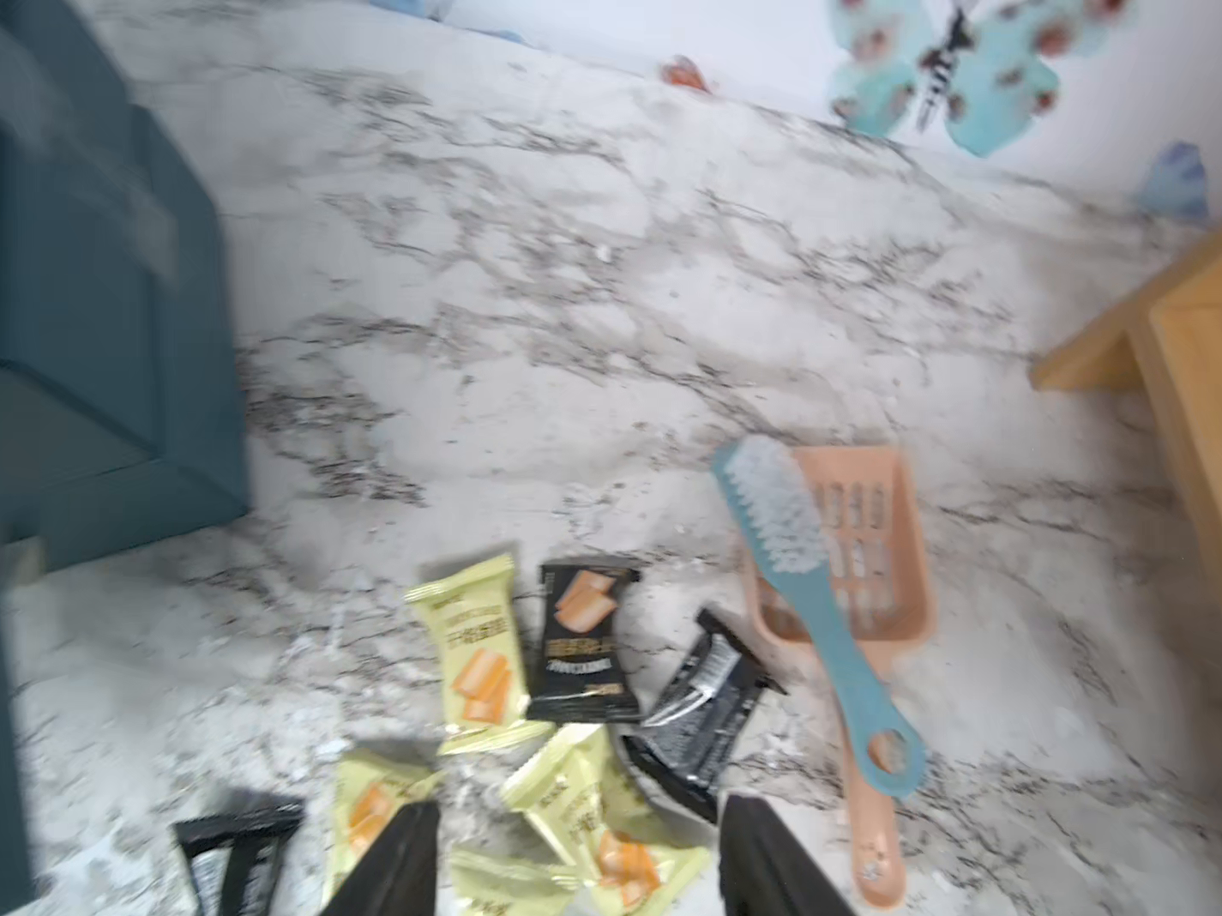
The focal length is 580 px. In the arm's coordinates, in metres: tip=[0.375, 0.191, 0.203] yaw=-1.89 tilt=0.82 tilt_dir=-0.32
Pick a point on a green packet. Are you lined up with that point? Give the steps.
Green packet: at (575, 795)
Going straight down, the gripper lands at: (569, 779)
Gap right in the picture ≈ 0.003 m
Gap up in the picture ≈ -0.006 m
Picture right, in the arm's axes = (cos(yaw), sin(yaw)) = (cos(-1.89), sin(-1.89)) = (-0.314, -0.949)
Picture up, in the arm's axes = (-sin(yaw), cos(yaw)) = (0.949, -0.314)
Move = gap right × picture right + gap up × picture up = 0.003 × (-0.314, -0.949) + (-0.006) × (0.949, -0.314) = (-0.007, -0.001) m
Goal = tip + move = (0.375, 0.191) + (-0.007, -0.001) = (0.368, 0.190) m
Length of the move = √((-0.007)² + (-0.001)²) = 0.007 m
Lined up (within 0.02 m)? 0.007 < 0.02, so yes
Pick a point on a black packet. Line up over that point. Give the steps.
Black packet: at (678, 748)
Going straight down, the gripper lands at: (569, 779)
Gap right in the picture ≈ 0.050 m
Gap up in the picture ≈ 0.012 m
Picture right, in the arm's axes = (cos(yaw), sin(yaw)) = (cos(-1.89), sin(-1.89)) = (-0.314, -0.949)
Picture up, in the arm's axes = (-sin(yaw), cos(yaw)) = (0.949, -0.314)
Move = gap right × picture right + gap up × picture up = 0.050 × (-0.314, -0.949) + 0.012 × (0.949, -0.314) = (-0.004, -0.051) m
Goal = tip + move = (0.375, 0.191) + (-0.004, -0.051) = (0.371, 0.140) m
Length of the move = √((-0.004)² + (-0.051)²) = 0.051 m
Lined up already (within 0.02 m)? 0.051 ≥ 0.02, so no
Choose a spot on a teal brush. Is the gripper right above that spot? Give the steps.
Teal brush: at (759, 473)
Going straight down, the gripper lands at: (569, 779)
Gap right in the picture ≈ 0.092 m
Gap up in the picture ≈ 0.129 m
Picture right, in the arm's axes = (cos(yaw), sin(yaw)) = (cos(-1.89), sin(-1.89)) = (-0.314, -0.949)
Picture up, in the arm's axes = (-sin(yaw), cos(yaw)) = (0.949, -0.314)
Move = gap right × picture right + gap up × picture up = 0.092 × (-0.314, -0.949) + 0.129 × (0.949, -0.314) = (0.094, -0.128) m
Goal = tip + move = (0.375, 0.191) + (0.094, -0.128) = (0.469, 0.063) m
Length of the move = √(0.094² + (-0.128)²) = 0.159 m
Lined up (within 0.02 m)? 0.159 ≥ 0.02, so no
